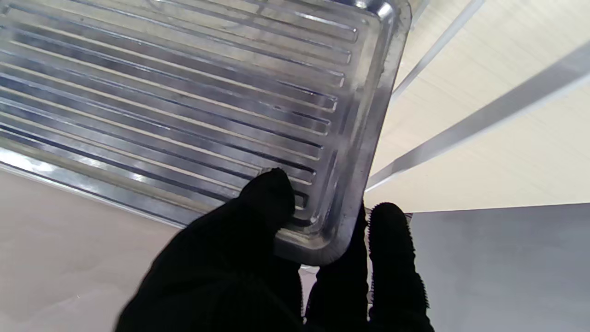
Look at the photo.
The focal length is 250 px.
Question: Which is nearer to us in this shot, the point at 90,298 or the point at 415,137? Answer in JSON.
Answer: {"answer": "point at 415,137"}

Question: Which is farther out, the point at 44,229 or the point at 473,91? Answer in JSON.
Answer: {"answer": "point at 44,229"}

Question: Estimate the distance from the camera to the point at 37,212. Measure in cm. A rough figure will do. Answer in JSON.
Answer: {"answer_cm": 40}

Question: What's the distance to the point at 123,257 from the camera position in cm? A rough figure will do. Answer in JSON.
Answer: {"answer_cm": 43}

Question: Between the point at 495,60 and the point at 90,298, what's the distance in cm? A rough figure will do. Answer in JSON.
Answer: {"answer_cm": 58}

Question: Quick one: depth of the point at 495,60 in cm? A rough figure will do. Answer in JSON.
Answer: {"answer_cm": 17}

